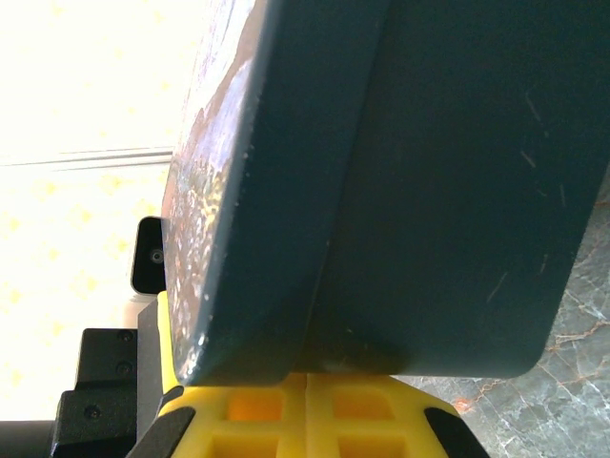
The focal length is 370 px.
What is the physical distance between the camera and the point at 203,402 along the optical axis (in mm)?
66

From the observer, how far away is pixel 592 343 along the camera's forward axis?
0.106 m

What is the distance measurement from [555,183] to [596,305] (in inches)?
2.32

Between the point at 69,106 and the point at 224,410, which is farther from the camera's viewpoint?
the point at 69,106

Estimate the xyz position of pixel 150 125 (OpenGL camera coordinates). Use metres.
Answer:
(-0.321, 0.203, -0.749)

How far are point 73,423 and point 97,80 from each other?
0.623 meters

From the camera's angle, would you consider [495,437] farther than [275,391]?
Yes

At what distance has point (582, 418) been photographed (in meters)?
0.112

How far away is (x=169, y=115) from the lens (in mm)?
733

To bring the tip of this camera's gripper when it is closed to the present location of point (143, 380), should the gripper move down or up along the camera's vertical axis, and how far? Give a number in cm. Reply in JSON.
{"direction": "down", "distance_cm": 1.8}

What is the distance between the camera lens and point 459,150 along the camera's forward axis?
0.062 meters

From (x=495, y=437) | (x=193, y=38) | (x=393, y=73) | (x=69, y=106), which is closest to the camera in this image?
(x=393, y=73)

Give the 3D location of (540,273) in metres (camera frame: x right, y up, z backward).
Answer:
(0.045, -0.009, -0.072)

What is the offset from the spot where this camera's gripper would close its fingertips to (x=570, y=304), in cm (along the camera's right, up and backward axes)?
(7.8, 1.2, -1.7)

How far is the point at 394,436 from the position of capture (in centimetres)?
5.9

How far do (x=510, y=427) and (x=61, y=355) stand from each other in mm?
761

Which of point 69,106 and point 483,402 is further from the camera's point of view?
point 69,106

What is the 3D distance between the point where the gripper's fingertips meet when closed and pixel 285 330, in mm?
41

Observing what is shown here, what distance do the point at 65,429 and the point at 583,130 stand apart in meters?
0.180

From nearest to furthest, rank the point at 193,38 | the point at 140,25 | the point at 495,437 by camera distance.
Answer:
the point at 495,437
the point at 140,25
the point at 193,38

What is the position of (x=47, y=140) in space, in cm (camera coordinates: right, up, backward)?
(-50.8, 16.5, -71.6)

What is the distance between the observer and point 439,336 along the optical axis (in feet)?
0.230

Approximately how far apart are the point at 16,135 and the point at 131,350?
73.3 centimetres

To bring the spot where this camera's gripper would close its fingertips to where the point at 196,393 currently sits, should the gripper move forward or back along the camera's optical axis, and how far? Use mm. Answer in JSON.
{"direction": "back", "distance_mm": 24}

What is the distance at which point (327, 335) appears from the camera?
63mm

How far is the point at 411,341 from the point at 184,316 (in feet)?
0.134

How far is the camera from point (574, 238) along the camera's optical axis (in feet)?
0.238
